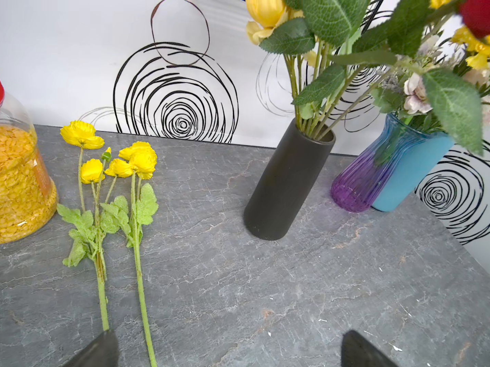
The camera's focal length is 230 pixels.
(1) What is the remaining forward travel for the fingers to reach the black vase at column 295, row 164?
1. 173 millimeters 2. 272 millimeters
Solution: 2
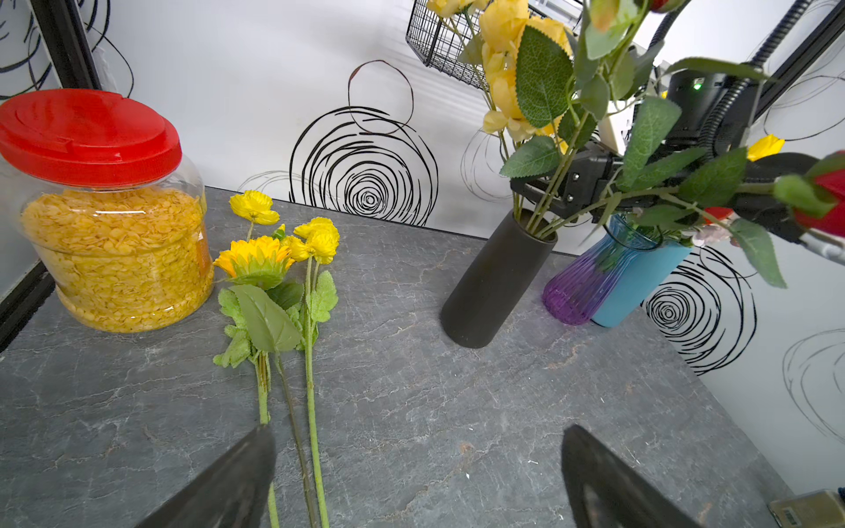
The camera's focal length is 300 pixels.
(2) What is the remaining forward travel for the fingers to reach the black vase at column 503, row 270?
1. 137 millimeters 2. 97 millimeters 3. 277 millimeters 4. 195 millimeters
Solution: 3
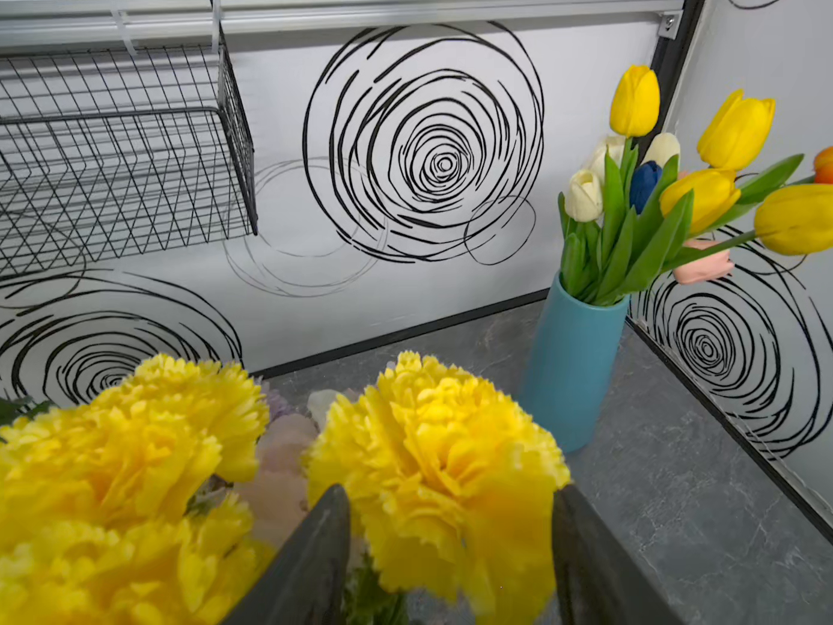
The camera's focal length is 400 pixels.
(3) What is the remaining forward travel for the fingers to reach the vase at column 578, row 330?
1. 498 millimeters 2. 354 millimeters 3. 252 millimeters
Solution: 3
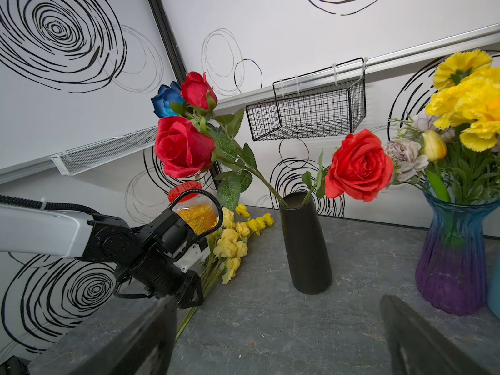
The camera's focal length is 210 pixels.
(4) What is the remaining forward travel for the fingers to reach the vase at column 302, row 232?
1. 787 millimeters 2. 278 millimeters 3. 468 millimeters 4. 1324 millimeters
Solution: 2
